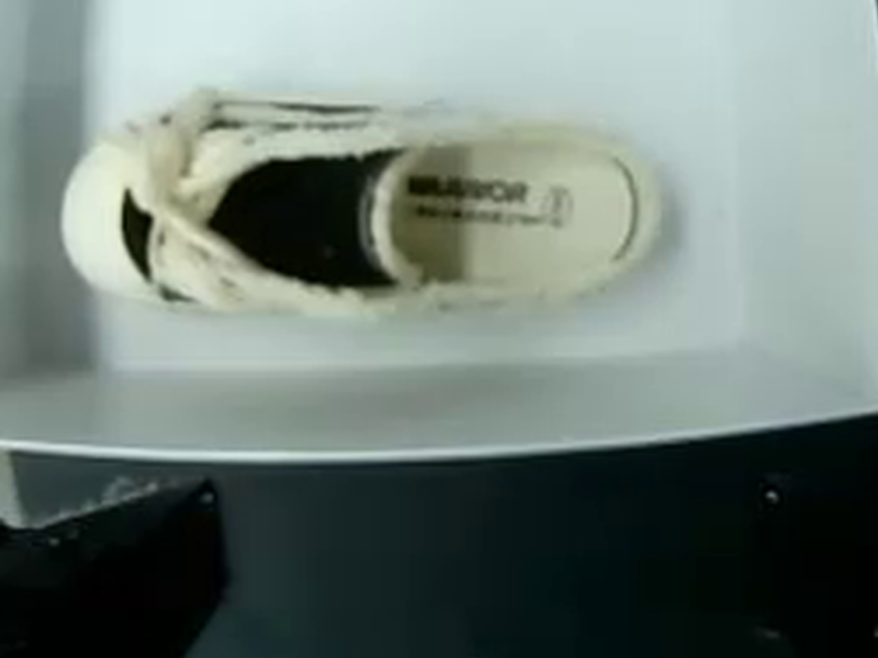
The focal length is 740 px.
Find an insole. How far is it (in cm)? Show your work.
Position in the image: (491, 215)
Edges: (512, 285), (519, 145)
Size in pixels = √((519 − 512)² + (285 − 145)²) = 140 px
Real size ≈ 6.0 cm
Depth = focal length × real size ÷ size in pixels = 740 × 6.0 ÷ 140 = 31.7 cm
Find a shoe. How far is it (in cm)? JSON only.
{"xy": [236, 201], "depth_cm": 28.8}
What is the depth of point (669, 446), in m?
0.34
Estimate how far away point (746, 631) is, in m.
0.34
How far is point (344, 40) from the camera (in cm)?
34.0
